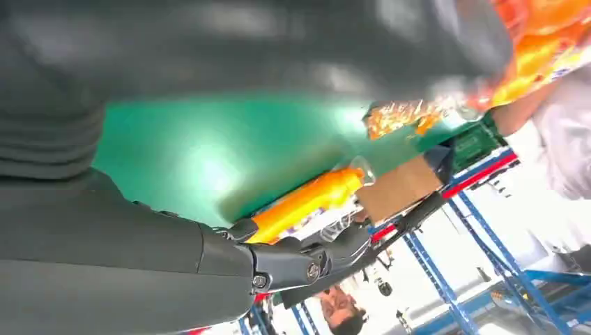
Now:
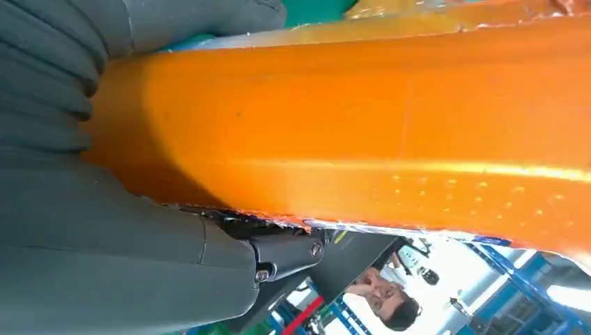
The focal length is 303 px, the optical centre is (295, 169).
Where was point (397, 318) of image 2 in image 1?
[343, 329]
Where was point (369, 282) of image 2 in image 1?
[328, 291]
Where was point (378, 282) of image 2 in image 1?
[336, 292]
